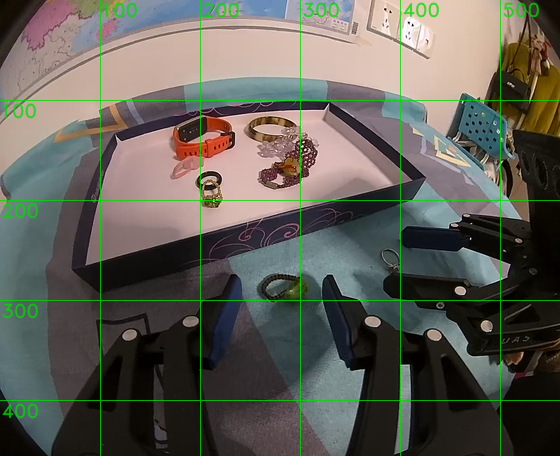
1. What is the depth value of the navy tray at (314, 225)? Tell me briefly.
Somewhere near 0.149 meters.
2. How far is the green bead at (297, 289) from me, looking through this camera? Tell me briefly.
Somewhere near 0.120 meters.
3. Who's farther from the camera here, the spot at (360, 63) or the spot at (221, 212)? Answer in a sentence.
That would be the spot at (360, 63).
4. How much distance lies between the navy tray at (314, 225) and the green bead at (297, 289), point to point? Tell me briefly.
Around 0.049 meters, point to point.
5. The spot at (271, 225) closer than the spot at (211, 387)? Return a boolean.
false
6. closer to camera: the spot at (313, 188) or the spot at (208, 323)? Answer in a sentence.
The spot at (208, 323) is the nearer one.
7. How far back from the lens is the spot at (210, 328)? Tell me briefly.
About 0.074 meters.
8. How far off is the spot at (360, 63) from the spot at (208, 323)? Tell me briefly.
Roughly 0.489 meters.
